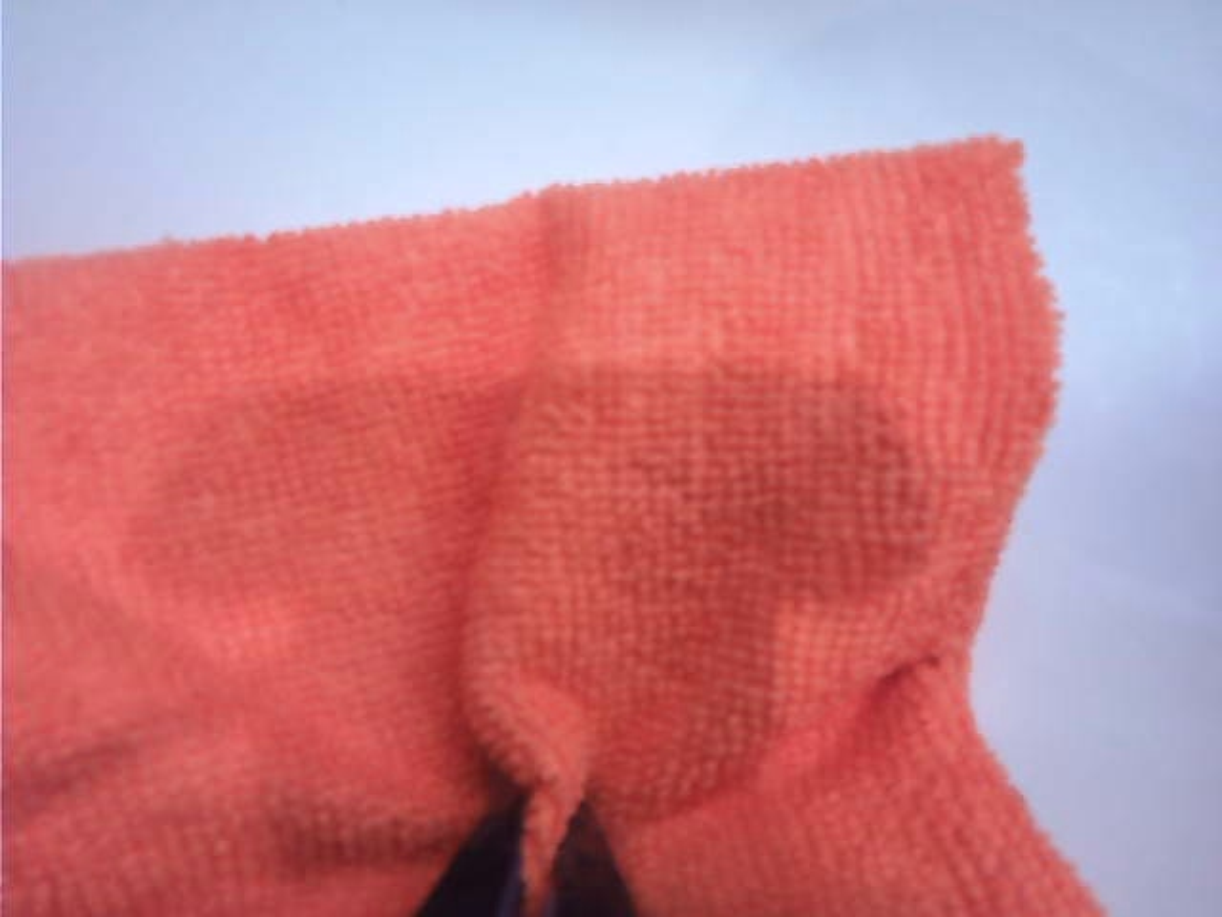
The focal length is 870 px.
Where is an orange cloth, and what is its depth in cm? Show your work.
Position in the image: (604, 495)
Endpoints: (550, 190), (550, 862)
Apparent size = 862 - 190 = 672 px
Real size ≈ 7.4 cm
Depth = focal length × real size / apparent size = 870 × 7.4 / 672 = 9.6 cm
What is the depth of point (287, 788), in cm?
9.3
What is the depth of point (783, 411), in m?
0.088
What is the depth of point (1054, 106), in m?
0.141
